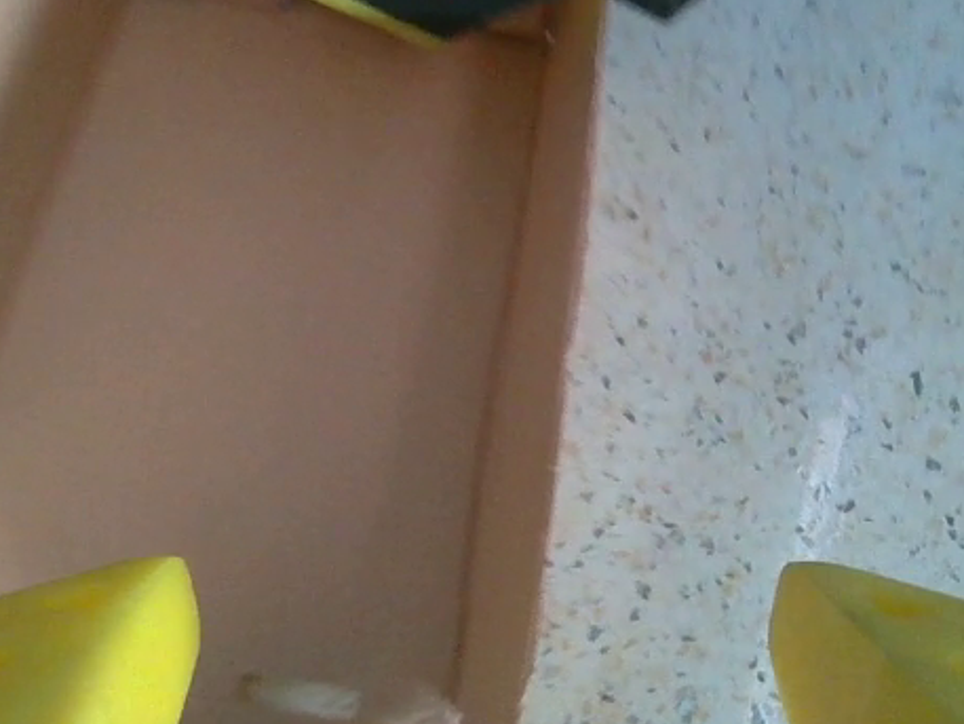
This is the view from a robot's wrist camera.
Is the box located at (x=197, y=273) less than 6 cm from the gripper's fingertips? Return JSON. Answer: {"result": false}
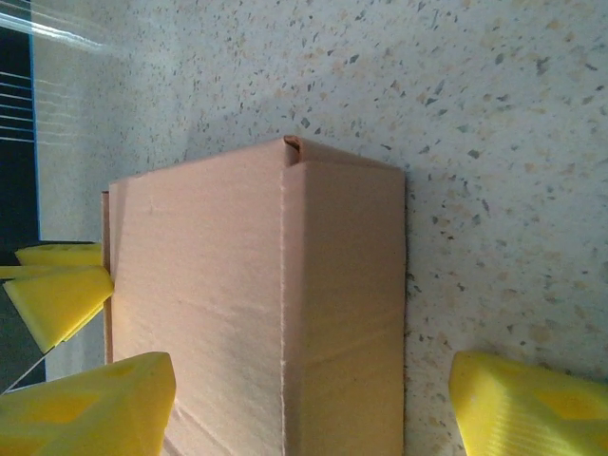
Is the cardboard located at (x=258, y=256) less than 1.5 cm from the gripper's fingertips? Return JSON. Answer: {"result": false}
